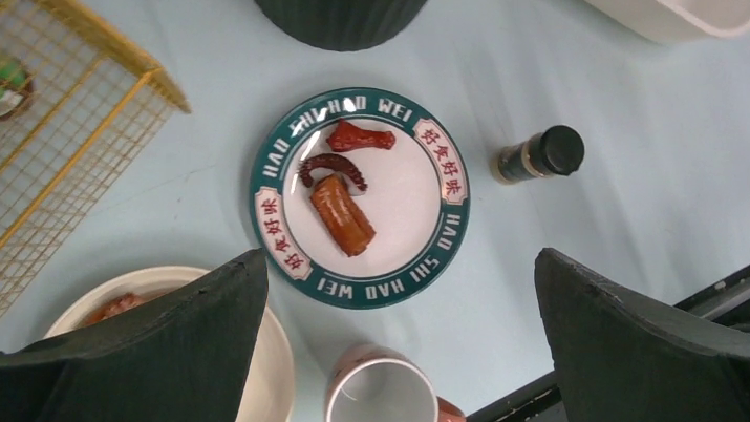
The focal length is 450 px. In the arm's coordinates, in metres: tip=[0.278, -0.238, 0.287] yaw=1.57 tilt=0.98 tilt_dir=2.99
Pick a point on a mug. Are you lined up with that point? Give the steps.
Mug: at (385, 408)
Spot straight below the gripper: (339, 250)
Gap right in the picture ≈ 0.038 m
Gap up in the picture ≈ -0.134 m
Picture right, in the arm's axes = (cos(yaw), sin(yaw)) = (cos(1.57), sin(1.57)) = (0.001, 1.000)
Picture up, in the arm's axes = (-sin(yaw), cos(yaw)) = (-1.000, 0.001)
Move = gap right × picture right + gap up × picture up = 0.038 × (0.001, 1.000) + (-0.134) × (-1.000, 0.001) = (0.134, 0.038) m
Goal = tip + move = (0.278, -0.238) + (0.134, 0.038) = (0.412, -0.200) m
Length of the move = √(0.134² + 0.038²) = 0.139 m
Lined up (within 0.02 m)? 0.139 ≥ 0.02, so no
